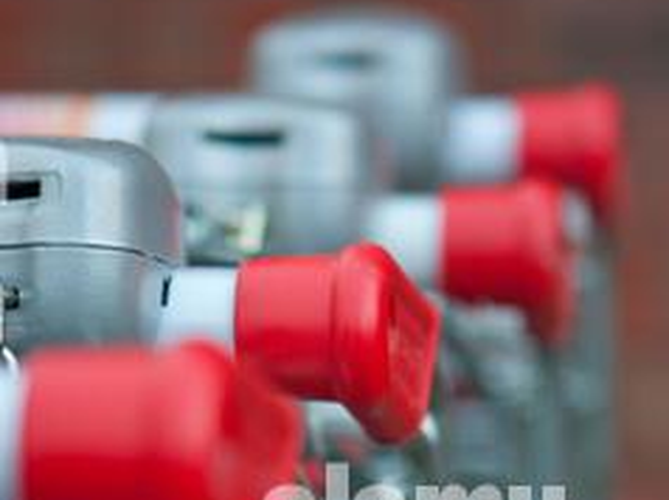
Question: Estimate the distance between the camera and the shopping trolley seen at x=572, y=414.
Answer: I'd say 1533 millimeters.

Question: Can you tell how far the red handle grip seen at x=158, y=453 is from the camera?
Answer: The red handle grip seen at x=158, y=453 sits about 773 millimeters away.

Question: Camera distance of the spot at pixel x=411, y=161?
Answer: Somewhere near 1373 millimeters.

